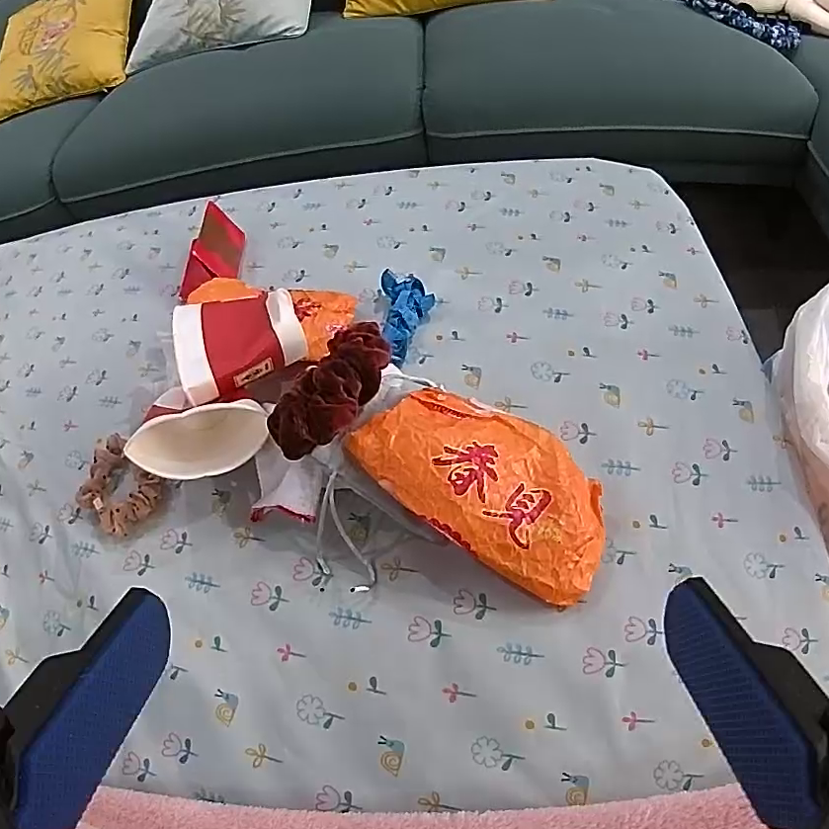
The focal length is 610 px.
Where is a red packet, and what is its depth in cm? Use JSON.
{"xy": [211, 247], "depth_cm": 50.4}
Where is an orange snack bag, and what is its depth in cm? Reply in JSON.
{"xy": [490, 487], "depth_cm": 32.1}
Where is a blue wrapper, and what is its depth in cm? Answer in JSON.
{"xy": [404, 300], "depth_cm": 45.7}
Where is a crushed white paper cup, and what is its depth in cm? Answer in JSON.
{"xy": [193, 440], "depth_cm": 34.6}
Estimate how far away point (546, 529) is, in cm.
31.4
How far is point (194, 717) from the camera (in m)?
0.302
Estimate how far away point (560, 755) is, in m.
0.272
